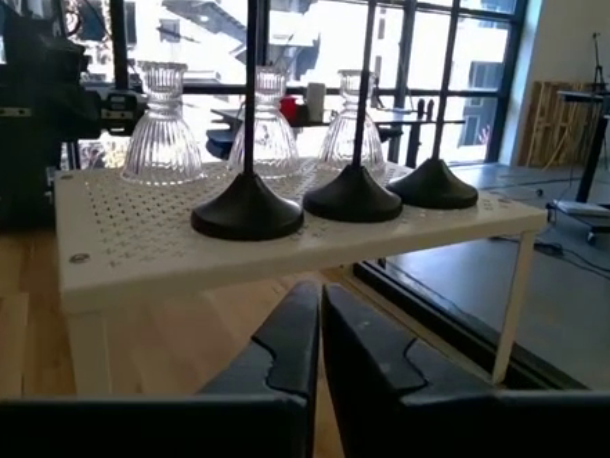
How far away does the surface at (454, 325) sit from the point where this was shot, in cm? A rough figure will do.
44
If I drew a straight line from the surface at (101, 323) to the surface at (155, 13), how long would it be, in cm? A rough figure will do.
364
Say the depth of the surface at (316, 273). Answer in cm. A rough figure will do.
59
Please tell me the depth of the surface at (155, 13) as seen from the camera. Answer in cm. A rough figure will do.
326
